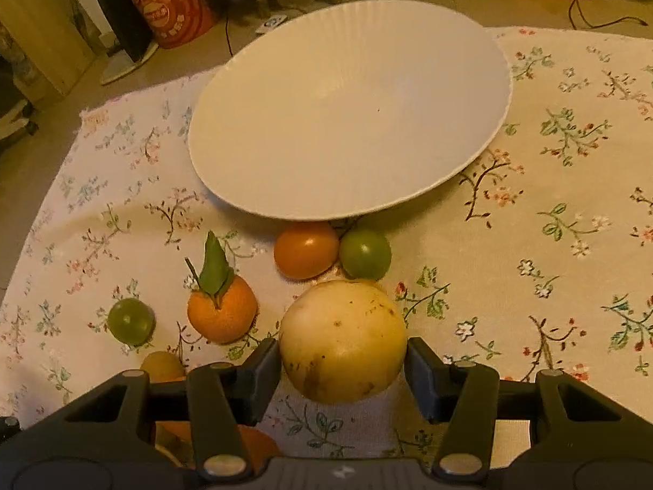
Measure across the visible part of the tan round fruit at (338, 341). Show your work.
True size ≈ 4.2 cm
Opposite edges: (280, 347), (406, 335)
Size in pixels = √((406 - 280)² + (347 - 335)²) = 127 px
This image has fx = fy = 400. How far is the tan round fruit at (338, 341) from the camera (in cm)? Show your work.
Distance = focal length × true size / size in pixels = 400 × 4.2 / 127 = 13.2 cm
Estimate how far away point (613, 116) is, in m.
0.21
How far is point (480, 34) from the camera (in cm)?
22.5
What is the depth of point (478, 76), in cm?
21.9
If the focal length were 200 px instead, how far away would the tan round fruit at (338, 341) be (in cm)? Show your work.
Distance = focal length × true size / size in pixels = 200 × 4.2 / 127 = 6.6 cm
